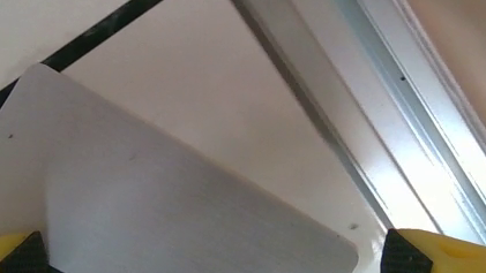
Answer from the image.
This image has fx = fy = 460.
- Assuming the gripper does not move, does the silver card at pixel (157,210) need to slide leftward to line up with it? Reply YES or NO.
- NO
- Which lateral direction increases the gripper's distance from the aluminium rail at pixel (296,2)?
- left
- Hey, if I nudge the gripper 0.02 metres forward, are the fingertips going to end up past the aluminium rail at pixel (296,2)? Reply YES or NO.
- NO
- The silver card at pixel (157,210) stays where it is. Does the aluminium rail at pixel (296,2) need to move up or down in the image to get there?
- down
